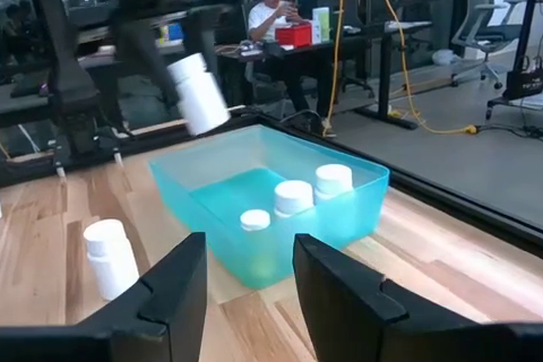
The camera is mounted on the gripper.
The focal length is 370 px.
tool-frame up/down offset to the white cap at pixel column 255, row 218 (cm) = 9.0 down
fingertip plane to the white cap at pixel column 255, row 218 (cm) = 20.5
